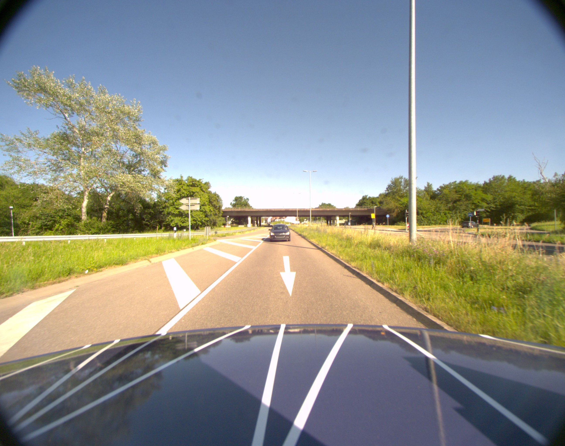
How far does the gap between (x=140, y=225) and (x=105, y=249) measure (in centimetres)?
3496

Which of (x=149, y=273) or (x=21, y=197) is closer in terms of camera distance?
(x=149, y=273)

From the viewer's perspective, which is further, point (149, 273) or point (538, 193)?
point (538, 193)

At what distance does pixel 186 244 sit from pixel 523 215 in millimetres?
92585

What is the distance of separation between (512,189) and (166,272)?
89751 millimetres

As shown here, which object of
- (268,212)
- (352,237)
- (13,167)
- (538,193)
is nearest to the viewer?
(352,237)

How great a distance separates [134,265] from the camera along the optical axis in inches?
309

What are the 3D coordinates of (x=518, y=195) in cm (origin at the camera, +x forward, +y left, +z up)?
(5775, -6832, 868)

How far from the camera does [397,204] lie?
65.3 metres

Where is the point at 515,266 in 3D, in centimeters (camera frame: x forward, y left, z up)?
(404, -472, -84)

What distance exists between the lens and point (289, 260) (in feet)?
28.8

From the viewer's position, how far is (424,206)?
5835cm

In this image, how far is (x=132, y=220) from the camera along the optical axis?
37.7 metres

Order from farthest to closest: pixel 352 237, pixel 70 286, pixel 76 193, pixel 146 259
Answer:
1. pixel 76 193
2. pixel 352 237
3. pixel 146 259
4. pixel 70 286

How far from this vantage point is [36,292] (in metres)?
4.79

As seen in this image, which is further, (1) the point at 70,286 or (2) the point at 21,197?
(2) the point at 21,197

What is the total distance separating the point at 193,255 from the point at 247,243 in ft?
20.5

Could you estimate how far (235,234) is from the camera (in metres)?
30.3

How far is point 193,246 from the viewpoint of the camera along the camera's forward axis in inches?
499

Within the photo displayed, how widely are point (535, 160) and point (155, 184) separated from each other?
5292 cm

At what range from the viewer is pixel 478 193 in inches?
2259

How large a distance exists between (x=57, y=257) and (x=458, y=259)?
13.5 metres

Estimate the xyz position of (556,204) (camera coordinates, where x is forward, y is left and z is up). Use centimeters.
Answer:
(2115, -2912, 217)
